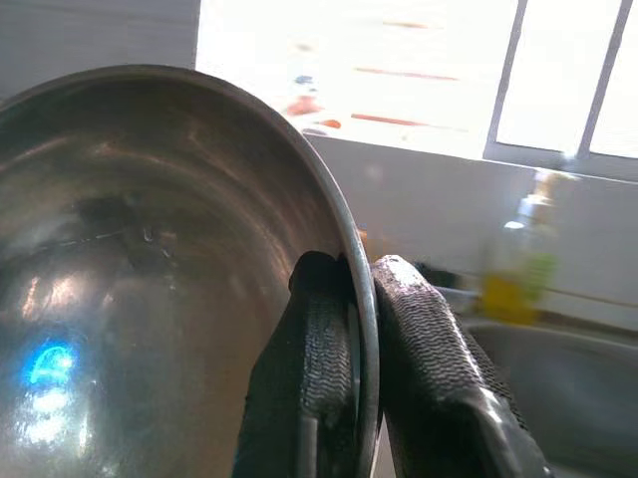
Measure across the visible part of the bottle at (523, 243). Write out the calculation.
Physical size ≈ 7.6 cm
Edge pixels: (498, 235), (553, 253)
Size in pixels = √((553 - 498)² + (253 - 235)²) = 58 px
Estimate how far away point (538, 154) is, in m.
0.599
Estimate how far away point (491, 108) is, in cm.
65.5
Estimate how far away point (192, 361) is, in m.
0.127
